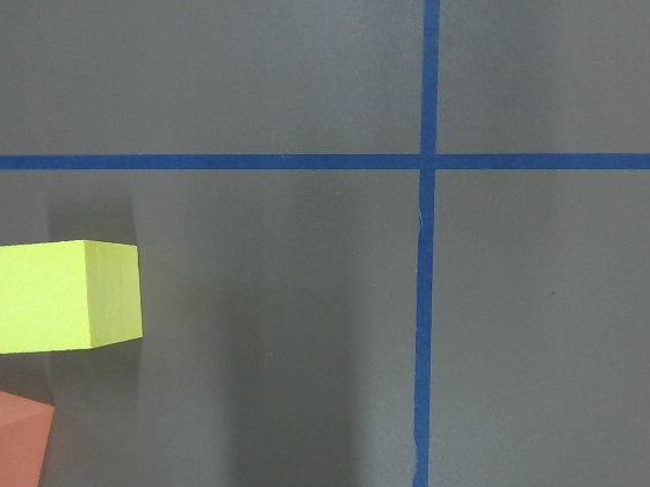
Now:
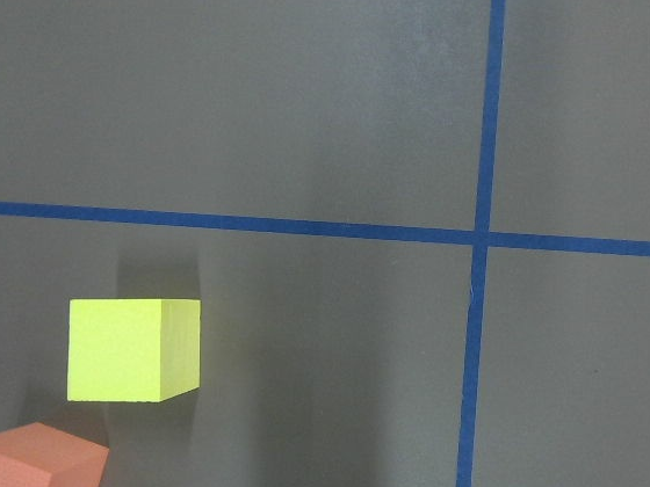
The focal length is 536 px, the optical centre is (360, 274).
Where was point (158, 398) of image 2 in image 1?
[89, 344]
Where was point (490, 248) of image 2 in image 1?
[438, 171]
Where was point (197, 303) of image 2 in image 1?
[134, 248]
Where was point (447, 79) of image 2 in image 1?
out of view
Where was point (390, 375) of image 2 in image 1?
[340, 311]
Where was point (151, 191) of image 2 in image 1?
[77, 134]
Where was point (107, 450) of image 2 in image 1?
[52, 408]
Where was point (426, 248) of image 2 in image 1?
[371, 176]
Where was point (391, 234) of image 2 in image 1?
[334, 163]
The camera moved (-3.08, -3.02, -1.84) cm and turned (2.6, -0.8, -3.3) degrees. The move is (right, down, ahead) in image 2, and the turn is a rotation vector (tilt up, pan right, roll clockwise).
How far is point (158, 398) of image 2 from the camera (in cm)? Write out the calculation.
Match in image 1: (89, 344)
Lens distortion: small
Without the rotation = (89, 344) rotated by (-2.6, 0.8, 3.3) degrees = (92, 353)
Shift in x = 92 - 158 = -66 px
Pixels from centre = 92 - 360 = -268 px
Depth = (focal length * move right - pixels from centre * move ahead) / shift = (536 * (-3.08) - (-268) * (-1.84)) / (-66) = (-1650.88 - 493.12) / (-66) = -2144 / (-66) = 32.5 cm
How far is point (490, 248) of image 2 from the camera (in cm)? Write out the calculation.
Match in image 1: (438, 171)
Lens distortion: small
Without the rotation = (438, 171) rotated by (-2.6, 0.8, 3.3) degrees = (450, 201)
Shift in y = 201 - 248 = -47 px
Pixels from centre = 201 - 274 = -73 px
Depth = (focal length * move down - pixels from centre * move ahead) / shift = (536 * (-3.02) - (-73) * (-1.84)) / (-47) = (-1618.72 - 134.32) / (-47) = -1753.04 / (-47) = 37.3 cm
